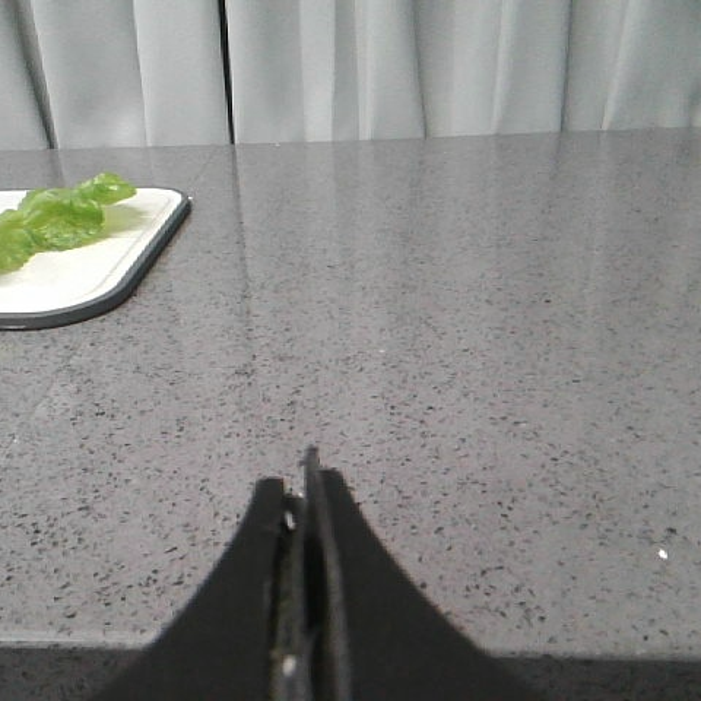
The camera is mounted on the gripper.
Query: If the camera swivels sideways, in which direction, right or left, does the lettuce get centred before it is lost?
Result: left
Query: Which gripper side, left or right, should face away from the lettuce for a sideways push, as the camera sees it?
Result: right
